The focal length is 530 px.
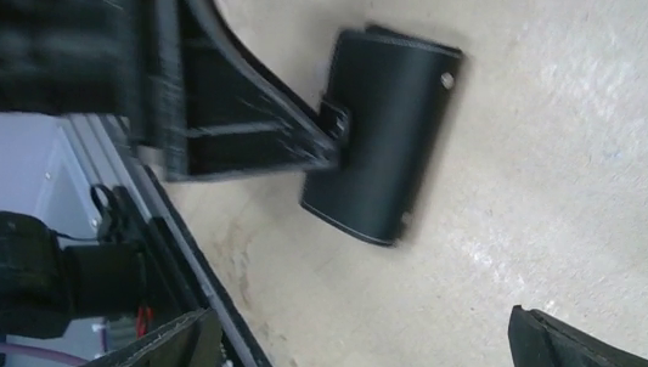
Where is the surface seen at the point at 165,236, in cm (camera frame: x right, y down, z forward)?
(-13.6, 4.6, 47.1)

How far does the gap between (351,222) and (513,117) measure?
0.326 feet

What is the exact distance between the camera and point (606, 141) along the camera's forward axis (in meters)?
0.21

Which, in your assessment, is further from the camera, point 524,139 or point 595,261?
point 524,139

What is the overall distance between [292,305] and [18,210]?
0.56 meters

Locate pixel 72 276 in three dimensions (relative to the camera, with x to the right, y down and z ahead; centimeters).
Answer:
(-20.0, 7.5, 43.7)

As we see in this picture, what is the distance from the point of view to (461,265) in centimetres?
25.5

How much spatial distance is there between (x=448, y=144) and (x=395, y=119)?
3.0cm

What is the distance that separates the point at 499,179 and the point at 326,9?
165mm

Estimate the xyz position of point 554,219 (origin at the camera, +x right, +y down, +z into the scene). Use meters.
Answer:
(0.100, 0.016, 0.221)

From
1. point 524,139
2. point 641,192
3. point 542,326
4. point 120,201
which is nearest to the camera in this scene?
point 542,326

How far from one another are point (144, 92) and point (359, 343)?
177 millimetres

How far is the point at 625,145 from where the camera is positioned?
0.660ft

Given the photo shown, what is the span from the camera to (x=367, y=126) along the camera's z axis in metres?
0.27

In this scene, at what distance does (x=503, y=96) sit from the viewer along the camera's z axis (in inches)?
9.54

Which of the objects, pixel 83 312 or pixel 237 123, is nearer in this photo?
pixel 237 123

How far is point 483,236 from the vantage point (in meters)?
0.25

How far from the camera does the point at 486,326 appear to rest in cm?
24.2

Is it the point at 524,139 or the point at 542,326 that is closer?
the point at 542,326

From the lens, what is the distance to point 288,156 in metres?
0.27

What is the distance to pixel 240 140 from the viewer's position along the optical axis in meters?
0.26

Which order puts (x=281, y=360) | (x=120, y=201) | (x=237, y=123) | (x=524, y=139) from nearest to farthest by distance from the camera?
(x=524, y=139) → (x=237, y=123) → (x=281, y=360) → (x=120, y=201)

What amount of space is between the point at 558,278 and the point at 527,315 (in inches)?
4.07
